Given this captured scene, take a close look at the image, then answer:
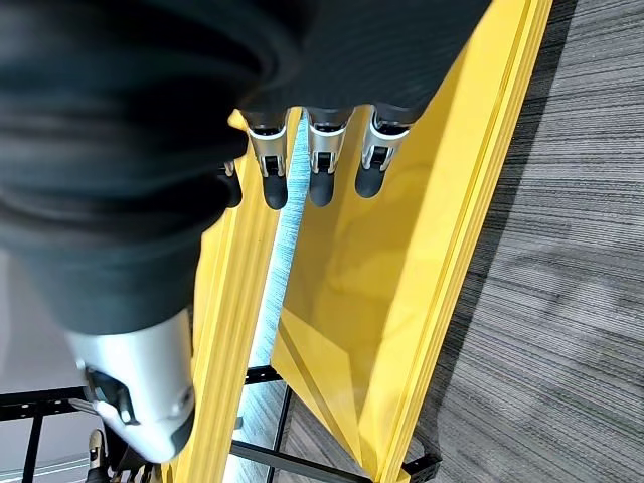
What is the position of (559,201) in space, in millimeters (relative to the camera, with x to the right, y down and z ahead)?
(438, -93, 543)

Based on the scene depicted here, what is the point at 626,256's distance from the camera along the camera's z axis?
18.57 inches

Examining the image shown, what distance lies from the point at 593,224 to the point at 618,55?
0.882ft

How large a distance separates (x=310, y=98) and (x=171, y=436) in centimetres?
10.1

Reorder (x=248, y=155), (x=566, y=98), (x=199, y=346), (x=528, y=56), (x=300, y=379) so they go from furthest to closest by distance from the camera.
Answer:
1. (x=300, y=379)
2. (x=566, y=98)
3. (x=528, y=56)
4. (x=199, y=346)
5. (x=248, y=155)

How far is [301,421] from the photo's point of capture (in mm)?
996

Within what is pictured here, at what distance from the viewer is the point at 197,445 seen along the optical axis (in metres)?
0.356

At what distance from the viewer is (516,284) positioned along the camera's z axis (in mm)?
586

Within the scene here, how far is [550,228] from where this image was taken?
0.550 meters

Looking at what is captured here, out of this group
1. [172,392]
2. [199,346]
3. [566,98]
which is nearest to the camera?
[172,392]

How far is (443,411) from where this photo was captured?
672mm

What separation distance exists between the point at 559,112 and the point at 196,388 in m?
0.713

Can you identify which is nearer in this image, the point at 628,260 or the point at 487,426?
the point at 628,260

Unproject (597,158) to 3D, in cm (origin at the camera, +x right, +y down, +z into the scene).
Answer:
(47.1, -15.6, 50.6)

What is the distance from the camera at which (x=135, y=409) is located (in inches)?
3.09

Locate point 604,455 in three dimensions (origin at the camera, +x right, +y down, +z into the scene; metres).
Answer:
(0.455, 0.303, 0.469)

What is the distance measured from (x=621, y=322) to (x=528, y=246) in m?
0.173

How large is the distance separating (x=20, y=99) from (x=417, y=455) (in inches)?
34.02

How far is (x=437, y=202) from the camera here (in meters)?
0.519

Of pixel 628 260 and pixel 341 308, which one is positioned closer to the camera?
pixel 628 260

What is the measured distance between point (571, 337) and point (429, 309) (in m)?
0.237

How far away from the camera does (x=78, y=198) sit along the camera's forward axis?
0.050 metres

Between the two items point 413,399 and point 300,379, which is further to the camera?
point 300,379
